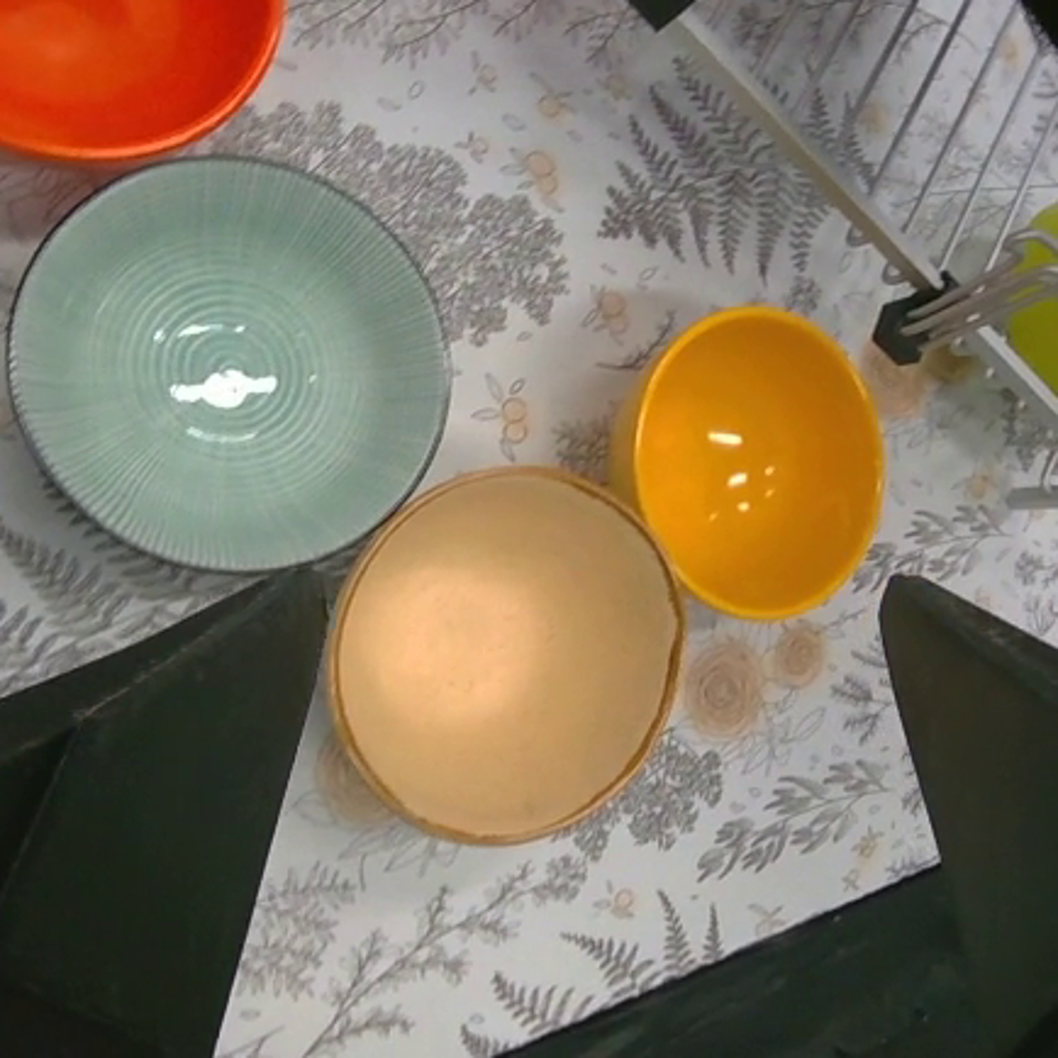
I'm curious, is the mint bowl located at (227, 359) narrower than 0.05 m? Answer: Nope
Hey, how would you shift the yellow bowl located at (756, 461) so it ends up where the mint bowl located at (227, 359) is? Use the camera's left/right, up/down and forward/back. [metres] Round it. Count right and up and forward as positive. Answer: -0.17, 0.03, -0.09
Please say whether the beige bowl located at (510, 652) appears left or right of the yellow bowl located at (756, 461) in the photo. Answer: left
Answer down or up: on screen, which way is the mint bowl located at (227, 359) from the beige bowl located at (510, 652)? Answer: up
